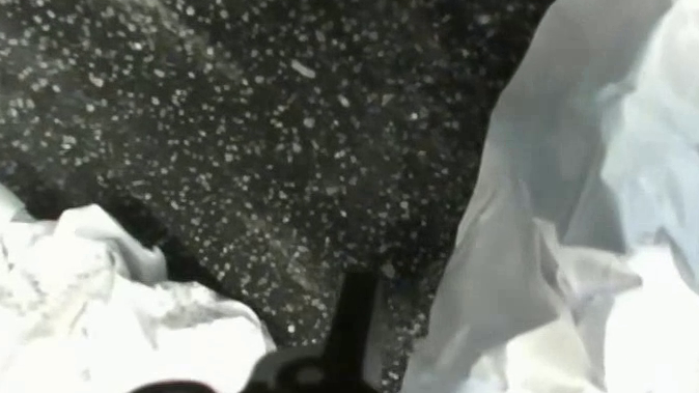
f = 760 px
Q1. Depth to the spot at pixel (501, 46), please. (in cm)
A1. 18.5 cm.

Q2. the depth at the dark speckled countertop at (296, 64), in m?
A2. 0.200 m.

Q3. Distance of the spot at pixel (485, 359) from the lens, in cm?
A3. 15.8 cm.

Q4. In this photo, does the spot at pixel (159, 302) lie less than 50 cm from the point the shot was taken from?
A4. Yes.

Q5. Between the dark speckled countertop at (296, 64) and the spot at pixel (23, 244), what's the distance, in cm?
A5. 8.9 cm.

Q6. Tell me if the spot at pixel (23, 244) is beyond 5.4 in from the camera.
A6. Yes.

